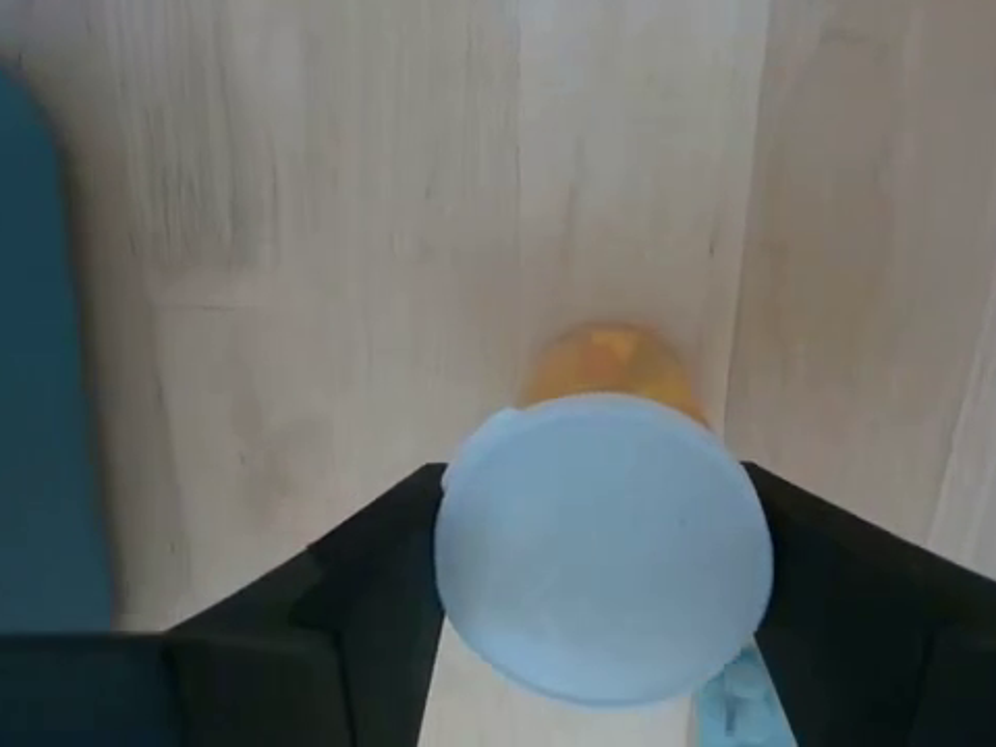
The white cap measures forty-two millimetres across.
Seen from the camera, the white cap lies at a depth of eighty-five millimetres.
